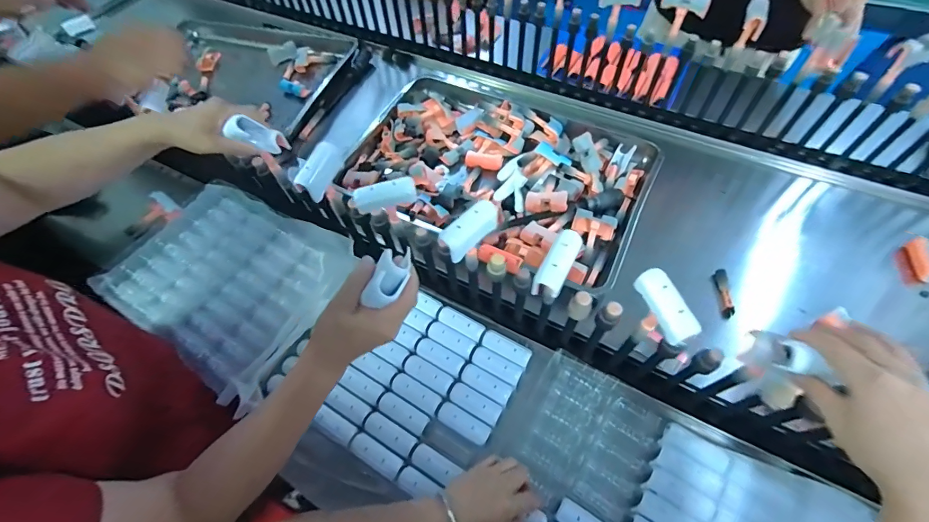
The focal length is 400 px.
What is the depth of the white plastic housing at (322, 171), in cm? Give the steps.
Opposite edges: (339, 147), (309, 195)
Actual span ≈ 7.7 cm
Span in pixels = √((339 - 309)² + (195 - 147)²) = 57 px
Depth = focal length × actual span / span in pixels = 400 × 7.7 / 57 = 54.0 cm
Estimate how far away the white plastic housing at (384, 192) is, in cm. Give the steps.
Opposite edges: (351, 203), (416, 188)
Actual span ≈ 8.4 cm
Span in pixels = √((416 - 351)² + (203 - 188)²) = 67 px
Depth = focal length × actual span / span in pixels = 400 × 8.4 / 67 = 50.1 cm
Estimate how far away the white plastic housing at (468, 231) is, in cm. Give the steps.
Opposite edges: (449, 252), (498, 208)
Actual span ≈ 7.9 cm
Span in pixels = √((498 - 449)² + (252 - 208)²) = 66 px
Depth = focal length × actual span / span in pixels = 400 × 7.9 / 66 = 47.9 cm
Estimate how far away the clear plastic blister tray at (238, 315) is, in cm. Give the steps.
Opposite edges: (347, 238), (212, 389)
Actual span ≈ 34.4 cm
Span in pixels = √((347 - 212)² + (389 - 238)²) = 203 px
Depth = focal length × actual span / span in pixels = 400 × 34.4 / 203 = 67.8 cm
